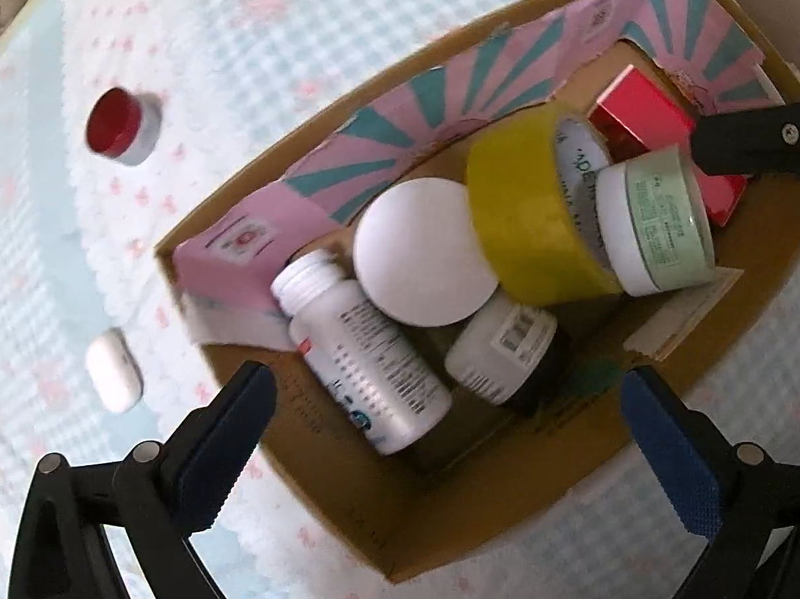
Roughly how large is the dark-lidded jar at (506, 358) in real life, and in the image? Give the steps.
True size ≈ 4.8 cm
Opposite edges: (480, 398), (539, 309)
Apparent size = √((539 - 480)² + (398 - 309)²) = 107 px
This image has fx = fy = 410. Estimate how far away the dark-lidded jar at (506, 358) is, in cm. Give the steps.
Distance from the camera = focal length · true size / apparent size = 410 · 4.8 / 107 = 18.4 cm
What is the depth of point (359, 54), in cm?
25.0
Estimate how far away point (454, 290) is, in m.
0.171
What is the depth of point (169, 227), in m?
0.234
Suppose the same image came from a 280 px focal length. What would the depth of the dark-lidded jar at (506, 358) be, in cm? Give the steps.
Distance from the camera = focal length · true size / apparent size = 280 · 4.8 / 107 = 12.6 cm
